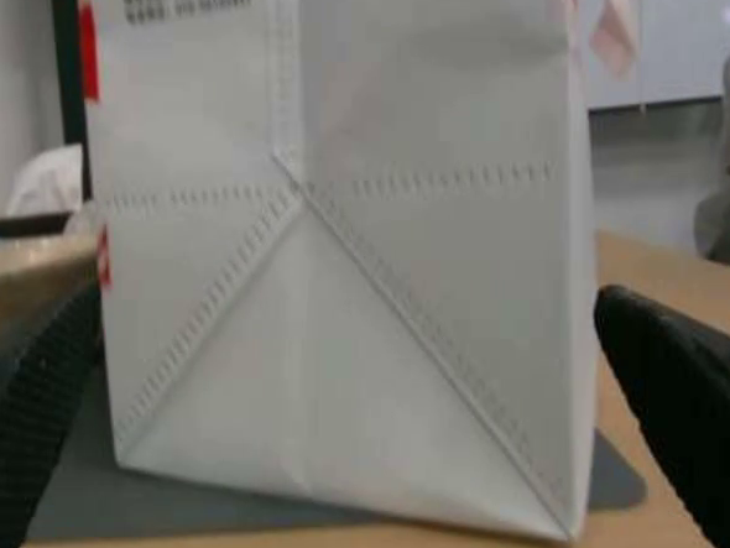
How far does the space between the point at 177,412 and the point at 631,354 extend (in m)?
0.19

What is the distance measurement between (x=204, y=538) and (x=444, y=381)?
0.321 feet

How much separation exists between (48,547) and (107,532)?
0.02 metres

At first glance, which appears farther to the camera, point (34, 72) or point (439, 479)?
point (34, 72)

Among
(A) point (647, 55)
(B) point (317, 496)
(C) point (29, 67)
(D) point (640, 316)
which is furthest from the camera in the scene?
(A) point (647, 55)

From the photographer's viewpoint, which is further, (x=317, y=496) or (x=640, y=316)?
(x=317, y=496)

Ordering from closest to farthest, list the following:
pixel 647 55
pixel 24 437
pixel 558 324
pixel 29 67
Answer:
pixel 24 437
pixel 558 324
pixel 29 67
pixel 647 55

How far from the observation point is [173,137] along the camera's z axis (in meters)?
0.24

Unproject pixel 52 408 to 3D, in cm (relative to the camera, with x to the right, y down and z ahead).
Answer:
(-5.1, 1.7, 9.3)

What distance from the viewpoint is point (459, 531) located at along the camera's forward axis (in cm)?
21.7

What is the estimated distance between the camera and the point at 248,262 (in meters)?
0.24

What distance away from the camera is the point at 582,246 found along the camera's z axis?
20.3cm

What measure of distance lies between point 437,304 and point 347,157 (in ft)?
0.17

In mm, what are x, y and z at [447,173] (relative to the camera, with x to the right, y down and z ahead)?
(27, -25, 207)

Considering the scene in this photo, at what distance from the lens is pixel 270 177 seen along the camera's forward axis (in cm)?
23.3

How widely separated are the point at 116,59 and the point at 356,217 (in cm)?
11.6

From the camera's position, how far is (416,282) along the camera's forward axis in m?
0.21

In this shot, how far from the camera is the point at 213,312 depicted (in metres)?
0.24

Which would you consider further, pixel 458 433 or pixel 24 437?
pixel 458 433

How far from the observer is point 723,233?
71.14 inches

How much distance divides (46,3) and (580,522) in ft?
3.57

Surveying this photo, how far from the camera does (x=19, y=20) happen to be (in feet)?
2.97

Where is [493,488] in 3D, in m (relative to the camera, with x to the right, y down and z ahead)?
(0.043, 0.054, 0.210)
